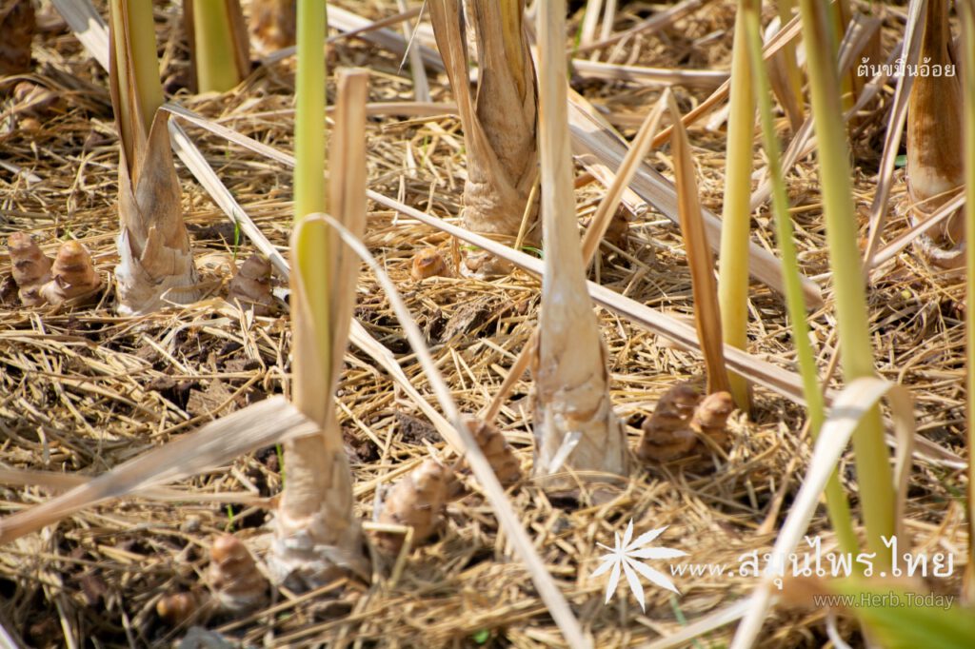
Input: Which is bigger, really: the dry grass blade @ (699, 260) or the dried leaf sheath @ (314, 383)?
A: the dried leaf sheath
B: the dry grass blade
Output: A
